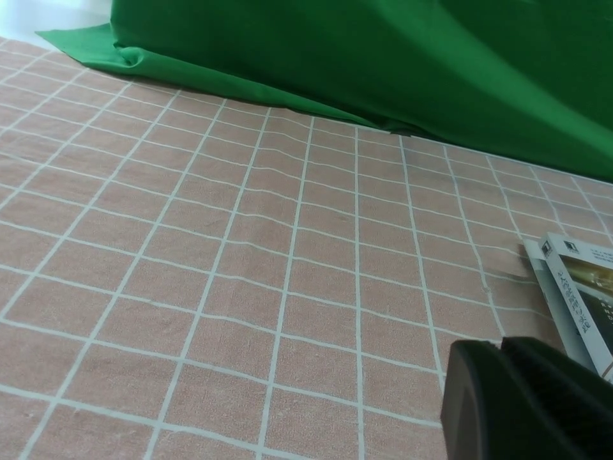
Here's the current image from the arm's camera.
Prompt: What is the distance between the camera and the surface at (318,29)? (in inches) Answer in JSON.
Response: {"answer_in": 24}

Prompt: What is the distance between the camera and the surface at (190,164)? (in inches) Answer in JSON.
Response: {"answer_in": 21}

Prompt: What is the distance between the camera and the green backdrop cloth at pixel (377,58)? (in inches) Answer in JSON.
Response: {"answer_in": 25}

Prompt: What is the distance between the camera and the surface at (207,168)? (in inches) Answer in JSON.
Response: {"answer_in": 21}

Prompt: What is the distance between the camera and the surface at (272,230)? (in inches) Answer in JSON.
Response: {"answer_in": 19}

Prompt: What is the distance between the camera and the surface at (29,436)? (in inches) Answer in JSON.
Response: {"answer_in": 11}

